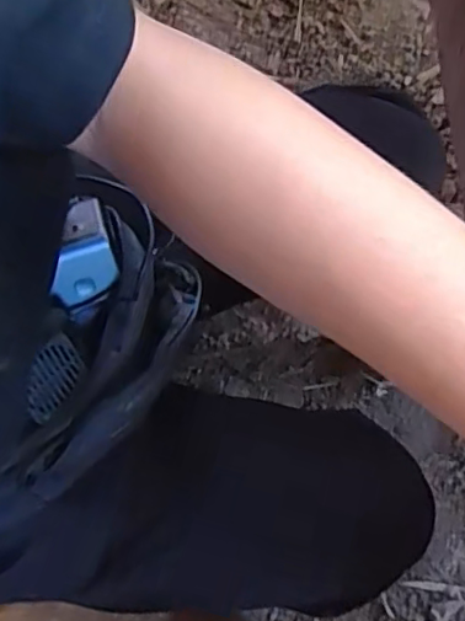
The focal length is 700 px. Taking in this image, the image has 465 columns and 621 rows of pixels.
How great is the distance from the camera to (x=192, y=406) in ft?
1.897

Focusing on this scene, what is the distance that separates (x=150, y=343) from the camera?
495 millimetres

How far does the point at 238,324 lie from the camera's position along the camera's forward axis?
662mm

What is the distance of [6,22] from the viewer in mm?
201

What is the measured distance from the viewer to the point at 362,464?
1.858 feet

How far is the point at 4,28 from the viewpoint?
20.2cm

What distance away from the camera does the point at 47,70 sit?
0.700 feet

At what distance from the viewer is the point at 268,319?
2.171 ft
